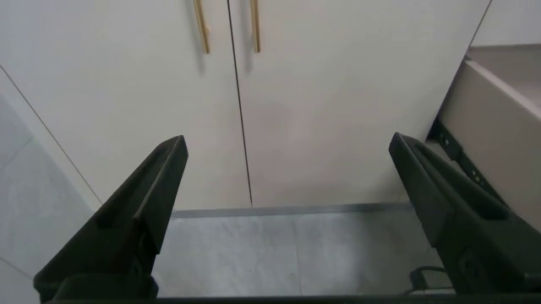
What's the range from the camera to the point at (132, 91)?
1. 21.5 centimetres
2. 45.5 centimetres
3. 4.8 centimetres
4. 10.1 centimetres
2
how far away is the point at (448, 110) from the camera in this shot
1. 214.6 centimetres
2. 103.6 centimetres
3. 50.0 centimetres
3
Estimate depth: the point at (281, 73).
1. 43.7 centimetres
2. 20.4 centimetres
1
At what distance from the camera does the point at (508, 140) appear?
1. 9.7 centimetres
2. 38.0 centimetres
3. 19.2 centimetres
2
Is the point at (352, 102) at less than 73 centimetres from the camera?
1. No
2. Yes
2
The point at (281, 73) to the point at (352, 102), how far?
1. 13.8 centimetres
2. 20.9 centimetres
1
